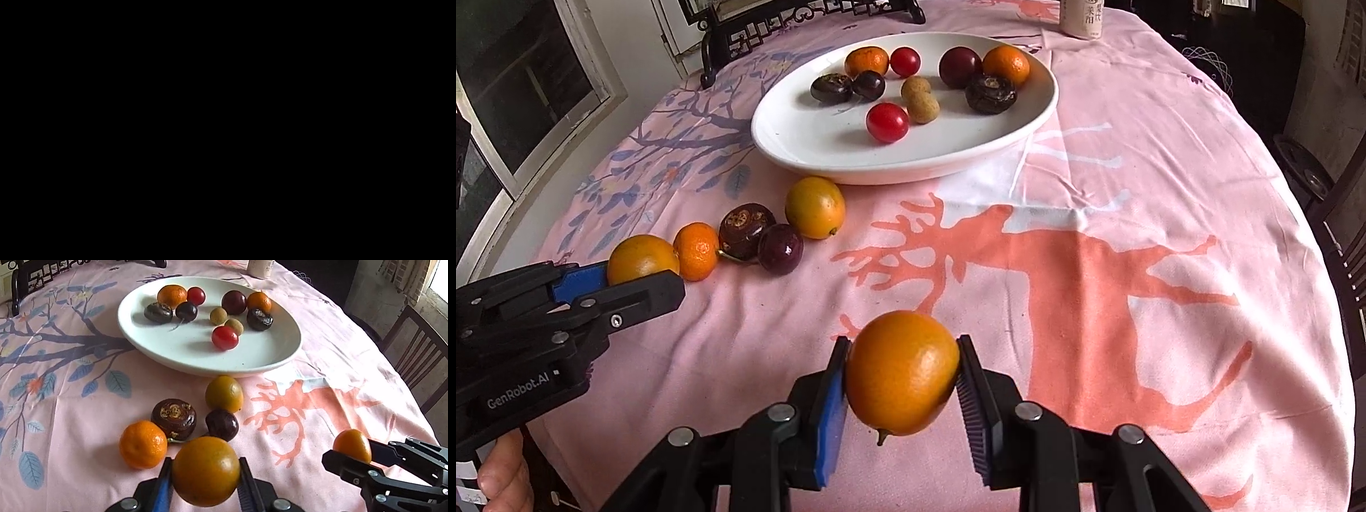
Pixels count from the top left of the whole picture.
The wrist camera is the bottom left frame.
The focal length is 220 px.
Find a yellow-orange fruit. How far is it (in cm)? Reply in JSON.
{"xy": [224, 393], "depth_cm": 19.8}
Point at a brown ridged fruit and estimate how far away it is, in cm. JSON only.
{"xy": [173, 418], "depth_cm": 18.7}
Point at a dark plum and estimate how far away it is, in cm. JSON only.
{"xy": [222, 425], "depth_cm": 18.6}
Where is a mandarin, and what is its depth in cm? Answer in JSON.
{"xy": [143, 444], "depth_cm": 15.8}
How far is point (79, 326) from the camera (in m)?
0.283
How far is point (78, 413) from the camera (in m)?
0.195
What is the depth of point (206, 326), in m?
0.302
